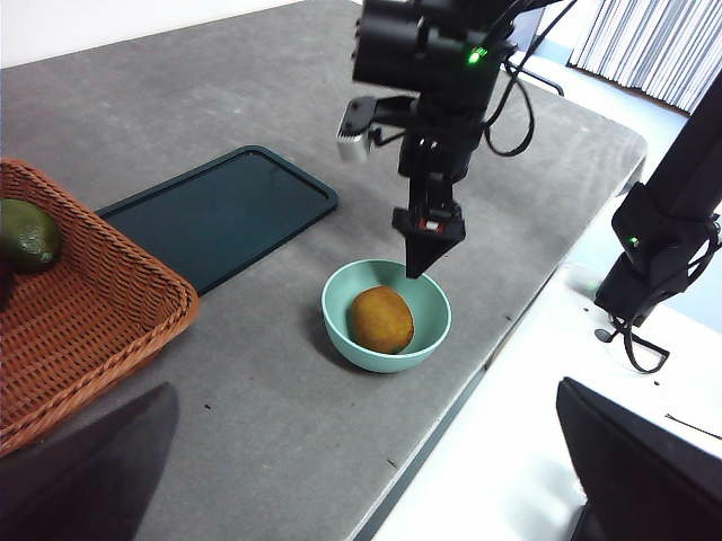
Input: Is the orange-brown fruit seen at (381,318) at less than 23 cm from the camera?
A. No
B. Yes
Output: A
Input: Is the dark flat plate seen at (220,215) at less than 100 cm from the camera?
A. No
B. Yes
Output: B
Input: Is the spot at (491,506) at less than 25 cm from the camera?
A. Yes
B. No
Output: B
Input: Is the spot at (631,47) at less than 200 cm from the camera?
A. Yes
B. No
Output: B
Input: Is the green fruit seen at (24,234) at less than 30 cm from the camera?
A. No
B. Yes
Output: A
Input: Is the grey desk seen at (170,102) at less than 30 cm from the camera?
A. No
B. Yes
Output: A
